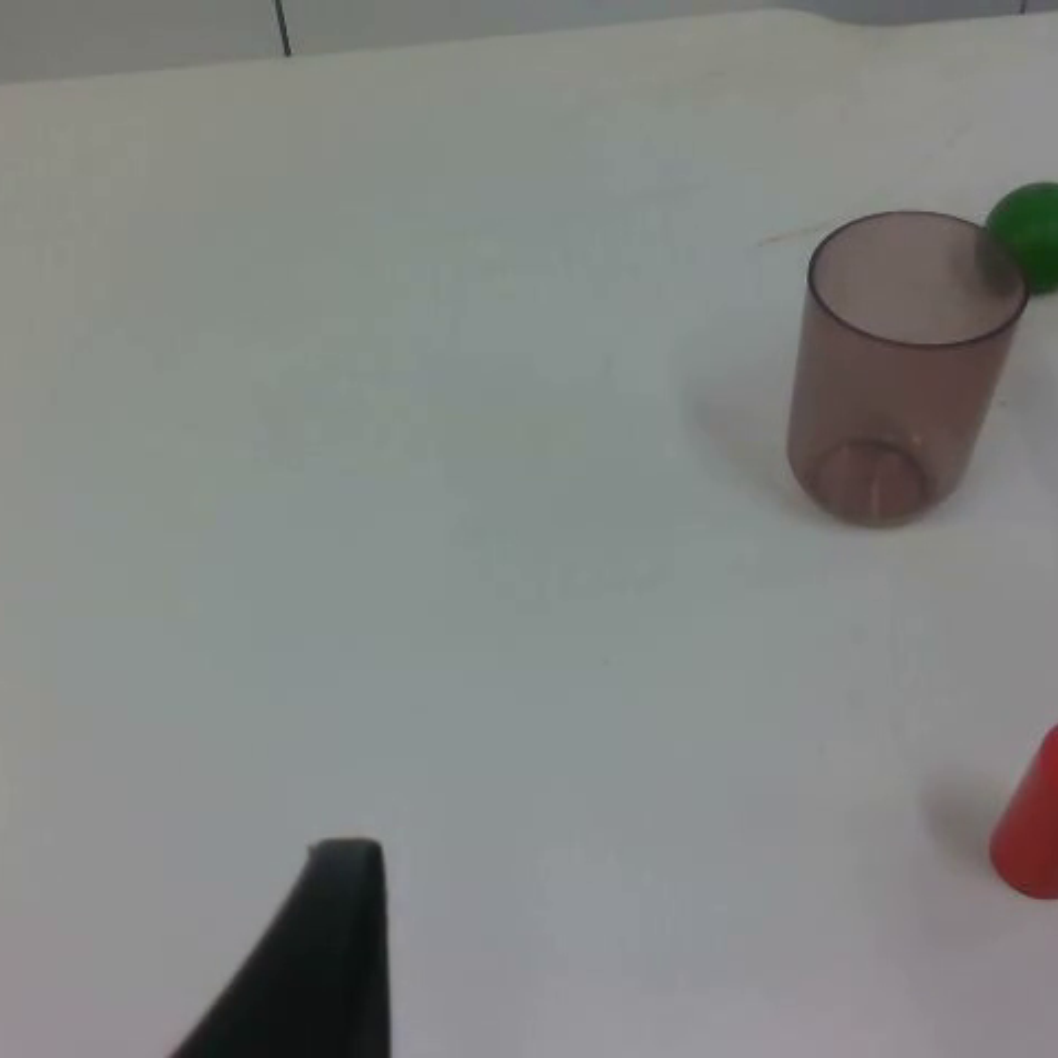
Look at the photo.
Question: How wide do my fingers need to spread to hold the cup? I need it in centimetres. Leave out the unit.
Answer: 6.5

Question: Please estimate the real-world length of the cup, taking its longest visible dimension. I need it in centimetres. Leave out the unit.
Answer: 11.1

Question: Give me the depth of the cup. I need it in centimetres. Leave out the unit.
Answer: 43.5

